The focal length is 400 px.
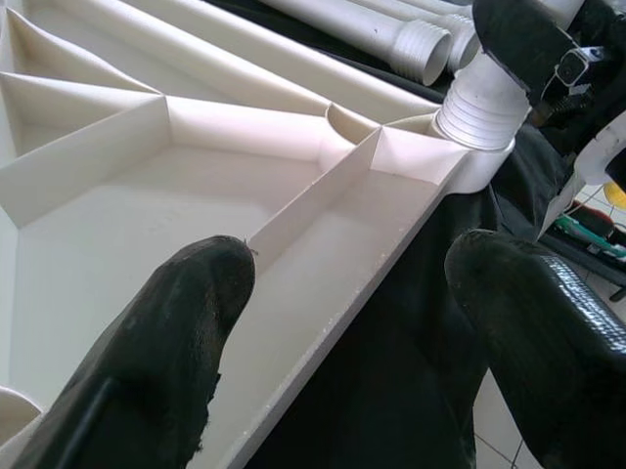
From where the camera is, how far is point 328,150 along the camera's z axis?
267 mm

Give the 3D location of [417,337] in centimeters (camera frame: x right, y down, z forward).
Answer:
(4.9, 5.3, 19.7)

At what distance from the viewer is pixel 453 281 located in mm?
96

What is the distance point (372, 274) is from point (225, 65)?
0.654ft

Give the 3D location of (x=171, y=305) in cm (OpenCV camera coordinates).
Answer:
(-2.4, 1.2, 6.5)

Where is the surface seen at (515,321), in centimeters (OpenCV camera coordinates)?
(3.6, 1.6, 7.2)

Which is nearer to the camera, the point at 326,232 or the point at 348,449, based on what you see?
the point at 348,449

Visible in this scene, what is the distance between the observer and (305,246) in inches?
7.94

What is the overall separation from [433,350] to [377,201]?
9.3 cm

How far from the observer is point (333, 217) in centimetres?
22.1

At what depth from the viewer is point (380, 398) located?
170 millimetres

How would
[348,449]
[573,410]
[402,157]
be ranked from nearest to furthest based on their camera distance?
[573,410] → [348,449] → [402,157]

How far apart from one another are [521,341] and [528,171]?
340mm

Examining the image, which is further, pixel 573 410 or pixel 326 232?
pixel 326 232

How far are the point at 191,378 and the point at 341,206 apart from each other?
0.573ft

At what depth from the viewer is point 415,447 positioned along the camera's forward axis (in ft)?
0.54

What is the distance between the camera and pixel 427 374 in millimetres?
186

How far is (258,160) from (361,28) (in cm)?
28.3

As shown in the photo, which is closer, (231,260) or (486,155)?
(231,260)

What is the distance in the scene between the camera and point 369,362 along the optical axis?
179 millimetres

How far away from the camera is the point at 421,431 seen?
169 millimetres

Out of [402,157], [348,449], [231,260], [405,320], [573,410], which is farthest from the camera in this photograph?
[402,157]

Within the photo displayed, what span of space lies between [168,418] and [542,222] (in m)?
0.35
